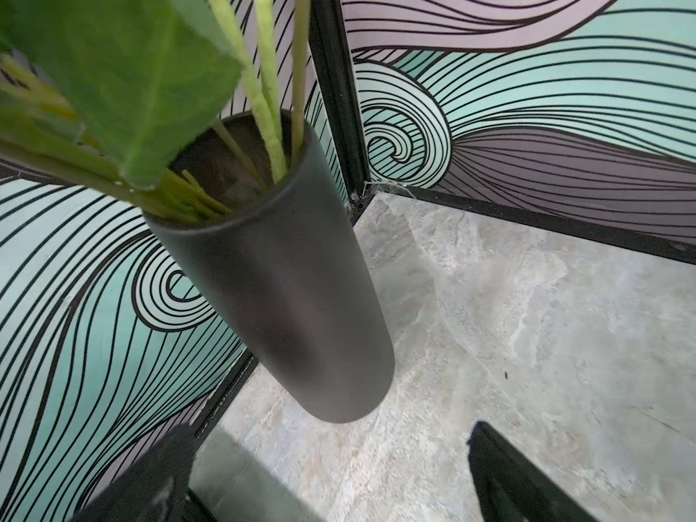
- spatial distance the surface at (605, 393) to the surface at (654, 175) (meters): 0.184
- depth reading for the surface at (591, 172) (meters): 0.297
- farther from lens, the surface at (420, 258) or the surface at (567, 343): surface at (420, 258)
